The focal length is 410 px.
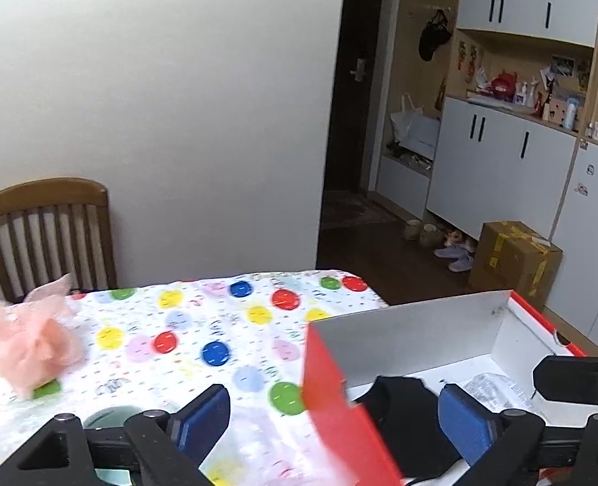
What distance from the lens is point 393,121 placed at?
2948 millimetres

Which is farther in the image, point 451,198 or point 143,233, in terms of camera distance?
point 451,198

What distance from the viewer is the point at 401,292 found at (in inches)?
80.74

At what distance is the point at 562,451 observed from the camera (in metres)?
0.07

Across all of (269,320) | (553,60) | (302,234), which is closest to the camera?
(269,320)

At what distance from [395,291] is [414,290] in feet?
0.36

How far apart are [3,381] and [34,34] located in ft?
3.13

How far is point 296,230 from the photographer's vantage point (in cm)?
146.2

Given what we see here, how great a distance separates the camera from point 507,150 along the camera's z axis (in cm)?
196.2

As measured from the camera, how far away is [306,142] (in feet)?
4.38

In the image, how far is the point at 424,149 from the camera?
2.77m

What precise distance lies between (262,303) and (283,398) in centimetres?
18.6

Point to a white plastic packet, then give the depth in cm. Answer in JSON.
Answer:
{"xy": [497, 393], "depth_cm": 39.0}

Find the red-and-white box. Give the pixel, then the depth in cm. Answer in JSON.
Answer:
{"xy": [421, 339], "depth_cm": 45.0}

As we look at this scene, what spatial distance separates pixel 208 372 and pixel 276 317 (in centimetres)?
13.8

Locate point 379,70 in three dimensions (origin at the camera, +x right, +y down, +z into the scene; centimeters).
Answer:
(57.6, -132.0, 287.4)

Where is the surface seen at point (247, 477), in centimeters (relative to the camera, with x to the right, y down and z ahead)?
(-5.2, 21.4, 33.3)

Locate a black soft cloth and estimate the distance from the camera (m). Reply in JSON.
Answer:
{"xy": [402, 421], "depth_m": 0.363}

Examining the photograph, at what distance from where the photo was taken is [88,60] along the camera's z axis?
37.75 inches

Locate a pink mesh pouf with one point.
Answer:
[33, 350]

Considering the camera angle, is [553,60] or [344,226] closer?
[553,60]
